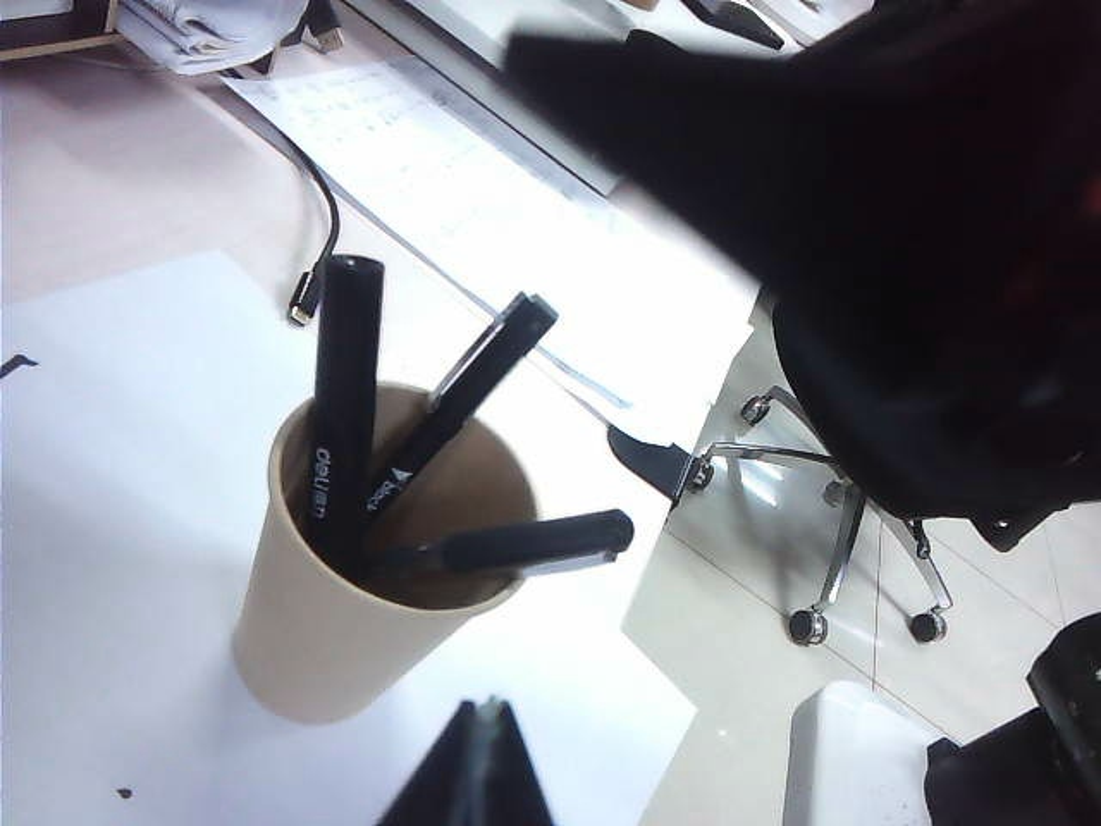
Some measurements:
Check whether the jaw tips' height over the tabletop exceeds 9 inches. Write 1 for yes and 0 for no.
0
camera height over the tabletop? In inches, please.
It's 9.9 inches up.
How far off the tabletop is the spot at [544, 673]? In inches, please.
It's 0.0 inches up.
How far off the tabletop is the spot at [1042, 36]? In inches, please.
It's 9.8 inches up.
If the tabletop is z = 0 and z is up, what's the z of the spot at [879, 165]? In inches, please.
Its height is 8.9 inches.
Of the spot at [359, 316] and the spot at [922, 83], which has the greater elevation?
The spot at [922, 83] is higher.
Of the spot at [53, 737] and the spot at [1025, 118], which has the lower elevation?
The spot at [53, 737] is lower.
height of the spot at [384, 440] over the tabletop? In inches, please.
It's 3.2 inches up.
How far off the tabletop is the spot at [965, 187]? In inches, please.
Its height is 9.1 inches.
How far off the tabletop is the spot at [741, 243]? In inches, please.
Its height is 8.1 inches.
